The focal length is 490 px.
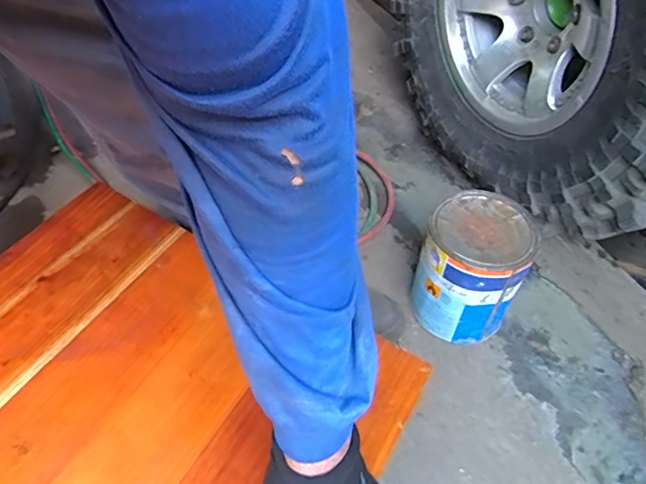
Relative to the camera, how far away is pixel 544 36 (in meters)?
0.922

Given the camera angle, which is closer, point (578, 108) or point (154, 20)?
point (154, 20)

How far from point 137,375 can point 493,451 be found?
52.2cm

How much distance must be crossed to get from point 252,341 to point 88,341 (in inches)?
11.44

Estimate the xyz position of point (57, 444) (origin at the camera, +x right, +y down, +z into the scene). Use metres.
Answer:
(-0.246, 0.188, 0.457)

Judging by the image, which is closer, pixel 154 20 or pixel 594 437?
pixel 154 20

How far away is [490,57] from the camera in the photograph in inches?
39.59

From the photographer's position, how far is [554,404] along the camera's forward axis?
777mm

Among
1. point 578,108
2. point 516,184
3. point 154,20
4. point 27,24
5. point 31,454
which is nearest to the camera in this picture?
point 154,20

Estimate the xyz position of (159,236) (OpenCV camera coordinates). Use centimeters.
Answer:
(-20.3, -0.7, 61.3)

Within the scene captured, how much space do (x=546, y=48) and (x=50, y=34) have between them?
831mm

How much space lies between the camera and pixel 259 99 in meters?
0.226

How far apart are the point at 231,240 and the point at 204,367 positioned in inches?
10.86

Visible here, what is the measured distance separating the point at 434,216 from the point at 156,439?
1.659 feet

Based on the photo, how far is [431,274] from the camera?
2.522 feet

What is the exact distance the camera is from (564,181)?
830mm

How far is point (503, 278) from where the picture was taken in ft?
2.340

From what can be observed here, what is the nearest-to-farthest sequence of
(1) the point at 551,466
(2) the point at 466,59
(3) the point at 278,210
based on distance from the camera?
(3) the point at 278,210, (1) the point at 551,466, (2) the point at 466,59

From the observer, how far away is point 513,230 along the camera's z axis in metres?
0.755

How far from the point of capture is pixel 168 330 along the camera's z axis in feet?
1.754

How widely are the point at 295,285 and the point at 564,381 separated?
2.275ft

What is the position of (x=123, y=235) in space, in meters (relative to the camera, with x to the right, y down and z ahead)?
(-0.247, -0.008, 0.613)

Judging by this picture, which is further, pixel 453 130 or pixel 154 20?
pixel 453 130
